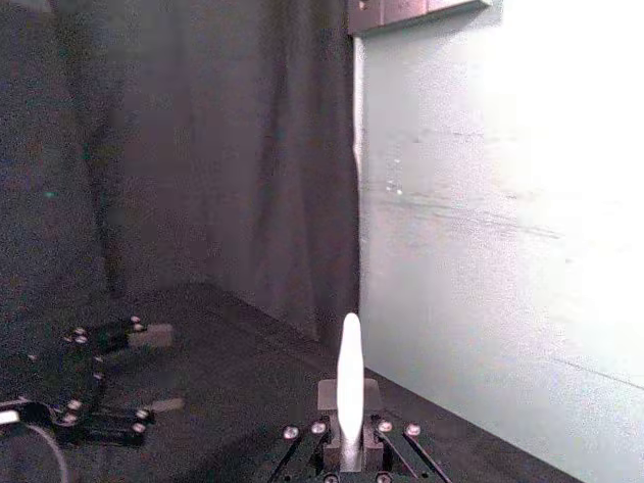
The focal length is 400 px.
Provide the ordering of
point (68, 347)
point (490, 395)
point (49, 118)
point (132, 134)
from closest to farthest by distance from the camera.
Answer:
point (68, 347)
point (49, 118)
point (132, 134)
point (490, 395)

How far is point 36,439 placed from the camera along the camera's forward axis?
377 mm

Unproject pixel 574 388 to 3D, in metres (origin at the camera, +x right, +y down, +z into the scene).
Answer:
(0.387, 0.226, 0.614)

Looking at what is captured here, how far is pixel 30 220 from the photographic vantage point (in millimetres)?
616

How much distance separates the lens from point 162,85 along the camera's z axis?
0.675 meters

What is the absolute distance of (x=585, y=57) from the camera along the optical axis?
1.747ft

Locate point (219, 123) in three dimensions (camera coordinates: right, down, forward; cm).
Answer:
(-18.8, -21.9, 74.0)

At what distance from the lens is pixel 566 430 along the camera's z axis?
2.071 ft

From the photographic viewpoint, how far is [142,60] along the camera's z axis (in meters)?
0.648

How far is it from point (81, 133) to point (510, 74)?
67.0 centimetres

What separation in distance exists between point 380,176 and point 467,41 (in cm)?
28.2

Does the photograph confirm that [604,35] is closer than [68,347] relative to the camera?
No

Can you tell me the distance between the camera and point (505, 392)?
0.694 metres

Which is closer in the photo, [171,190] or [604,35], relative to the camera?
[604,35]

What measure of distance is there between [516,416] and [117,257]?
75.3cm

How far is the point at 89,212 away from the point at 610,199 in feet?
2.587

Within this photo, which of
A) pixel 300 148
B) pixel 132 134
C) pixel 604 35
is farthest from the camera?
pixel 300 148

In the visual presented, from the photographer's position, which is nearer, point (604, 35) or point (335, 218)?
point (604, 35)

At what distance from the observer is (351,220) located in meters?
0.836

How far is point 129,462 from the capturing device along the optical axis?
14.16 inches

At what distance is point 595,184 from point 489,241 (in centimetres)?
17.4

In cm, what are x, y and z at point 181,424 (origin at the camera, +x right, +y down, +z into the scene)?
(-14.3, 18.6, 40.6)

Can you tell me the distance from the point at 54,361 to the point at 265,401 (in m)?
0.221
